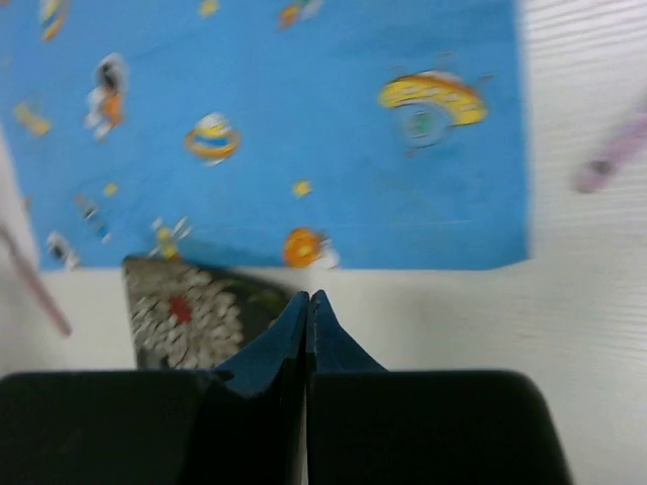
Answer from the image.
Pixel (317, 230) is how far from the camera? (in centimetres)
Roughly 27.0 cm from the viewpoint.
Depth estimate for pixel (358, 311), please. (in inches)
That's 10.6 in.
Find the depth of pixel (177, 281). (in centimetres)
33.1 cm, roughly.
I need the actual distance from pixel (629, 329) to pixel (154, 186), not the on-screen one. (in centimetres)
34.7 cm
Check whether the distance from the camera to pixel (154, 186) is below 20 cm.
no
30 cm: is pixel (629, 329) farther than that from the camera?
no
